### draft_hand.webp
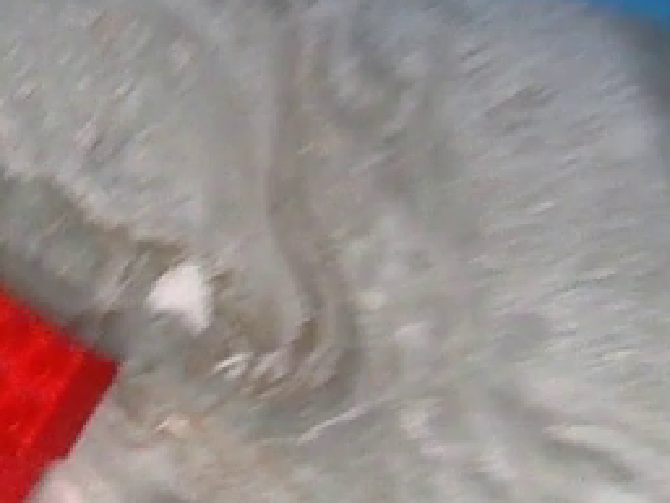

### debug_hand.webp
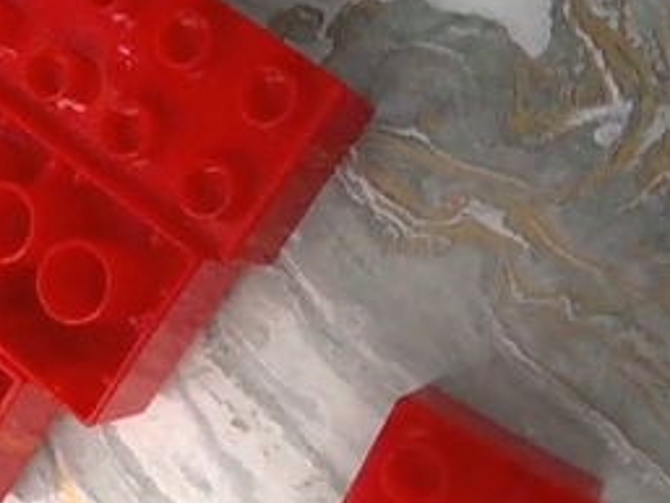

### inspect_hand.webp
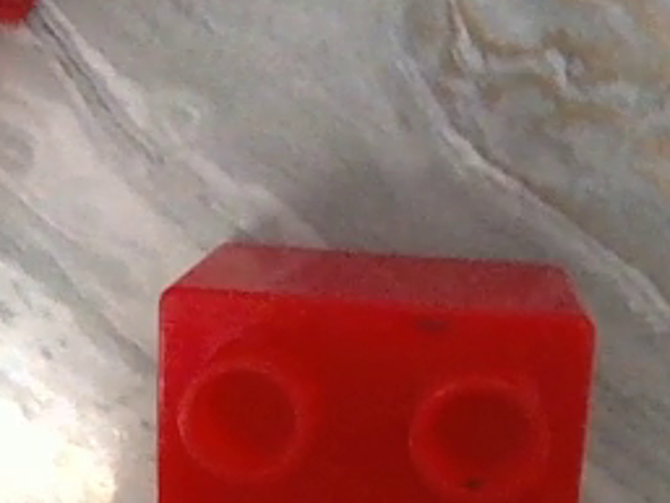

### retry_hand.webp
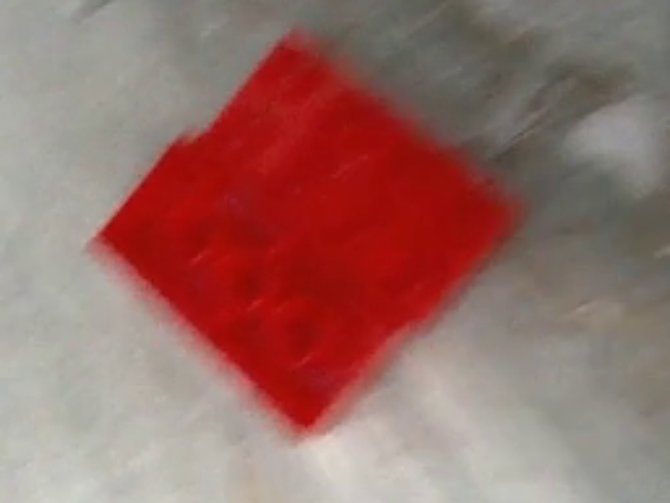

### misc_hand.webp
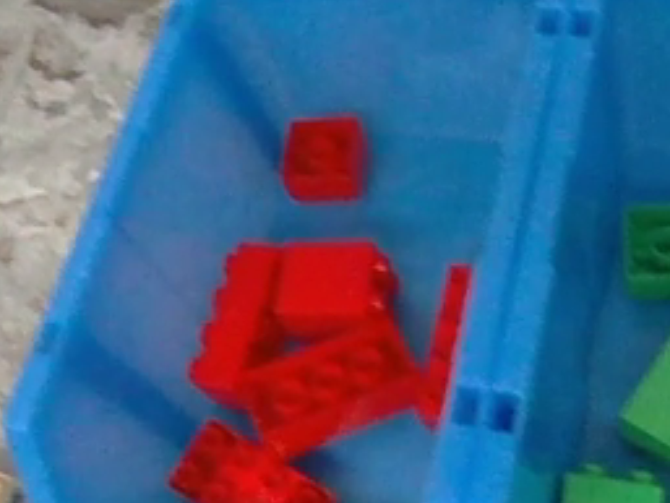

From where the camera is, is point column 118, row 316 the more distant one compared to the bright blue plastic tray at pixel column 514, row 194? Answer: yes
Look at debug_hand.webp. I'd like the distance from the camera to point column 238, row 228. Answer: 15.1 centimetres
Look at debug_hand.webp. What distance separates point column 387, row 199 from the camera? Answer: 16.4 centimetres
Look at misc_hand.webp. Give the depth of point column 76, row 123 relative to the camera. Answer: 53.5 centimetres
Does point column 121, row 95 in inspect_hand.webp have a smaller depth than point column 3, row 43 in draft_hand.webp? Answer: yes
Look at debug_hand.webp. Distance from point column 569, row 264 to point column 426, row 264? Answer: 2.2 centimetres
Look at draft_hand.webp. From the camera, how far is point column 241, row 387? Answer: 27.3 centimetres
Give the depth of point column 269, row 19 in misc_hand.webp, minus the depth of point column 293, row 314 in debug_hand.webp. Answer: 25.7 centimetres
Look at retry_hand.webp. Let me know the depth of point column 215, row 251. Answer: 21.6 centimetres
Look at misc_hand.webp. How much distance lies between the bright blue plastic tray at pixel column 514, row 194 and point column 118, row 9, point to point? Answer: 33.3 centimetres
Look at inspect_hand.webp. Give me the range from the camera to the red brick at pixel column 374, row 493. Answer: 7.4 centimetres
